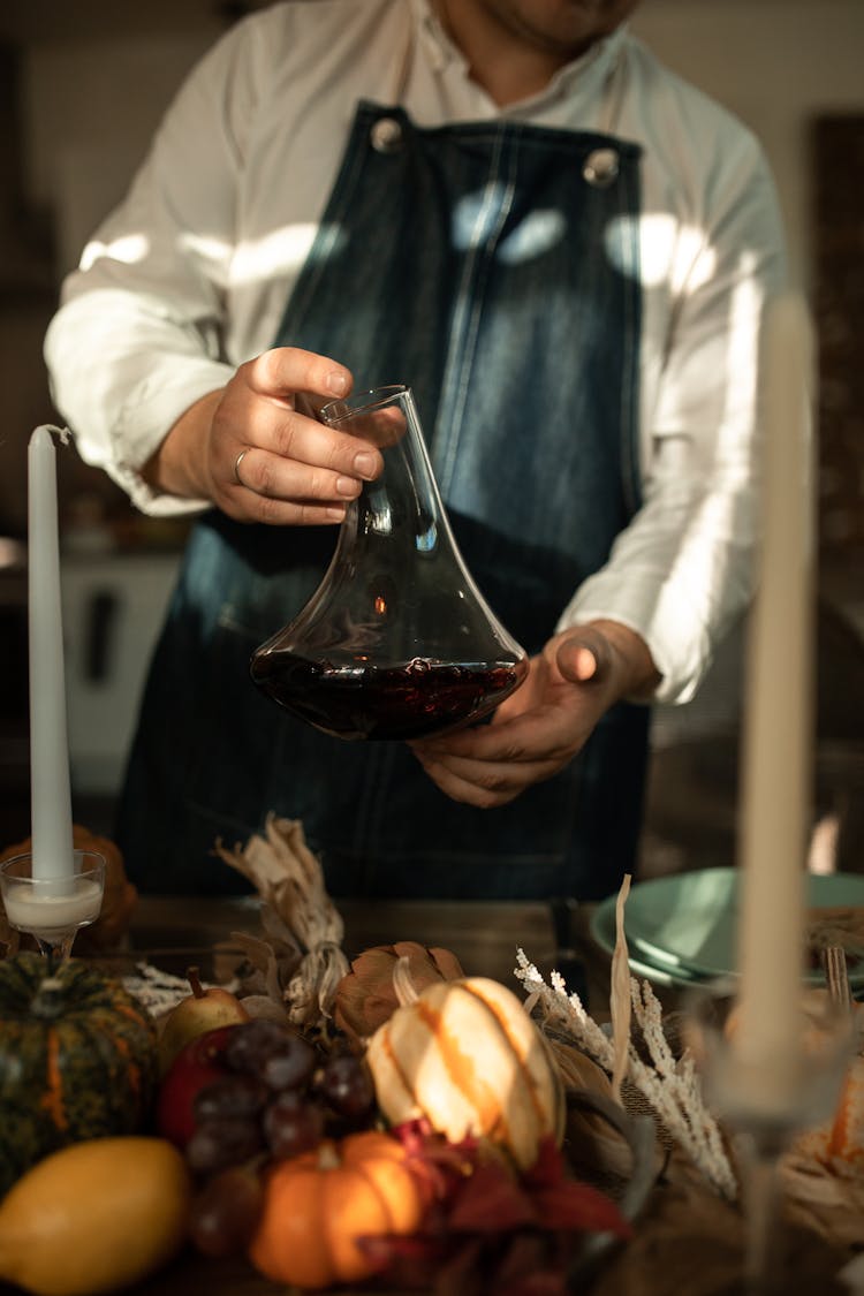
Question: Give the depth of the point at x=262, y=37 relative to the camera. I need it in meters. Answer in JSON.
Answer: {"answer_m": 1.59}

Question: Given the glass wine decanter and the striped squash at x=468, y=1066, return the one farther from the camera. Answer in JSON.
Answer: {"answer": "glass wine decanter"}

Question: How far is the dried corn husk at x=293, y=921 from where the picture was taken? I need it in meters. Answer in JSON.
Answer: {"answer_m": 1.18}

